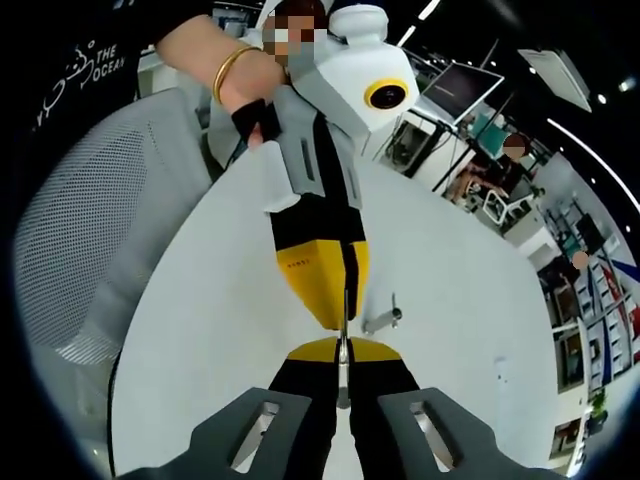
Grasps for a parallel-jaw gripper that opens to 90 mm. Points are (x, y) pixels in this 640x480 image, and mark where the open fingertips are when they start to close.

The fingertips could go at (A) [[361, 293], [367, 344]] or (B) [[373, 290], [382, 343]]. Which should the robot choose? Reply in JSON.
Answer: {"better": "B", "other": "slips"}

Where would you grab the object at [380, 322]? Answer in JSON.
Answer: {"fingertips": [[358, 316], [402, 323]]}

